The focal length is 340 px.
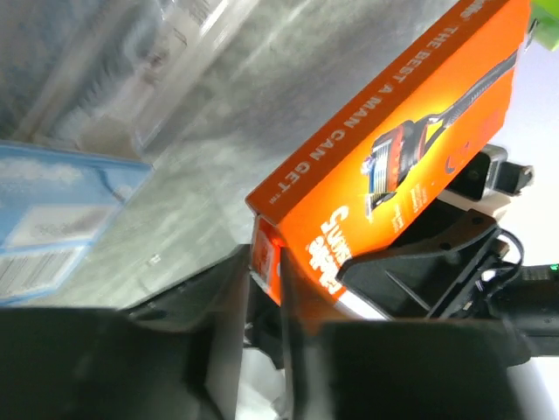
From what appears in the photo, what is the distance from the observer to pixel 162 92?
12.6 cm

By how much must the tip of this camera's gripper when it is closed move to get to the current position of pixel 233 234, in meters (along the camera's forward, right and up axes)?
(0.200, -0.040, -0.005)

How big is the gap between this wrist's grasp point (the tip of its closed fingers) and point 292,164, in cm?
4.0

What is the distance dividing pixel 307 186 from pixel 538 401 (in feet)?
0.391

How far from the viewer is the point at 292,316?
0.075 meters

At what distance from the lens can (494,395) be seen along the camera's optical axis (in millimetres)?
29

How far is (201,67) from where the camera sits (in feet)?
0.428

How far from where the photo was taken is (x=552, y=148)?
0.491 meters

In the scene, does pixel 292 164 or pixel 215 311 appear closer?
pixel 215 311

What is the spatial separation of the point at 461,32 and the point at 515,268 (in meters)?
0.211

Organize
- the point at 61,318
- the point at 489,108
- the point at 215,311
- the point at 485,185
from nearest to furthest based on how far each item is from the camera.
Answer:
the point at 61,318 < the point at 215,311 < the point at 489,108 < the point at 485,185

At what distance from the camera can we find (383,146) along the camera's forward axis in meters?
0.161

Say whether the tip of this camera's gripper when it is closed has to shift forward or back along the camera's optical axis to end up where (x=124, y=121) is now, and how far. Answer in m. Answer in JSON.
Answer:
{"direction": "back", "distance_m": 0.026}

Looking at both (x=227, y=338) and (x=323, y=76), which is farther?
(x=323, y=76)

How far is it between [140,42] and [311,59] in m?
0.106

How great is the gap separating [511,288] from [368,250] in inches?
6.36

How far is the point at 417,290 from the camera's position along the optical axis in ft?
0.765

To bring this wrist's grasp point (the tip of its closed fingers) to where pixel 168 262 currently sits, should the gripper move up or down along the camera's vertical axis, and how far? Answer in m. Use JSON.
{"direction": "down", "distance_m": 0.022}

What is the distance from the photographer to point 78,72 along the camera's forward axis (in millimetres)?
96

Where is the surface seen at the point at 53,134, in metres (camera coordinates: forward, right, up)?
(0.106, -0.071, 0.024)

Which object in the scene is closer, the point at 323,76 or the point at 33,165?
the point at 33,165

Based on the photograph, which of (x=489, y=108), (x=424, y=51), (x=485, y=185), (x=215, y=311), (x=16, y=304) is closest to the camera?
(x=215, y=311)

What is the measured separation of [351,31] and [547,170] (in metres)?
0.474

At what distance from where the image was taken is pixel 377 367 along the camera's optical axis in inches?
1.18

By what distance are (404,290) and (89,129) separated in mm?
204

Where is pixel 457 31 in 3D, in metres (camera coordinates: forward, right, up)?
(0.160, 0.085, 0.085)

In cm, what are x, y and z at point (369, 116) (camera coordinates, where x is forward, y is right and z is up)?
(15.3, 4.1, 4.3)
